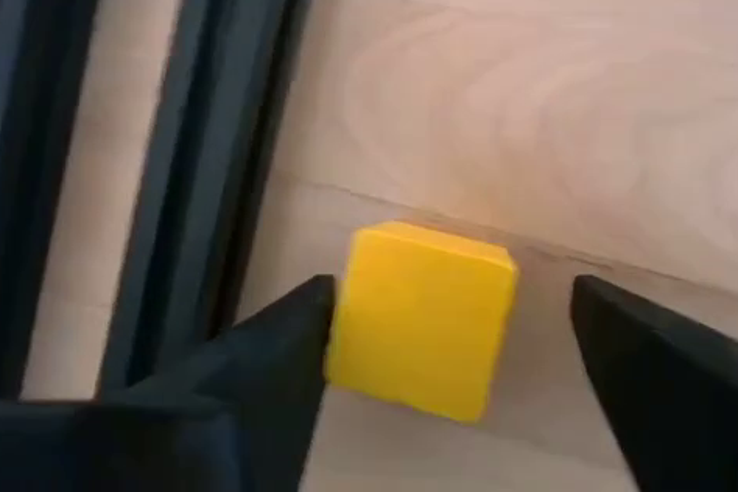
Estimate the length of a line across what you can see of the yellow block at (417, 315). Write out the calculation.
Real span ≈ 3.1 cm
Endpoints: (335, 293), (503, 340)
Span in the image = √((503 − 335)² + (340 − 293)²) = 174 px
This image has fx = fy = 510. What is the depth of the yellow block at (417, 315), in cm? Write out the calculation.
Depth = focal length × real span / span in the image = 510 × 3.1 / 174 = 9.1 cm
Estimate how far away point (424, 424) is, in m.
0.12
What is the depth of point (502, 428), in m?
0.11
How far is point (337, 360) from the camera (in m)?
0.09
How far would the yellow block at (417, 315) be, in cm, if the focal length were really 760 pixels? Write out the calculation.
Depth = focal length × real span / span in the image = 760 × 3.1 / 174 = 13.5 cm
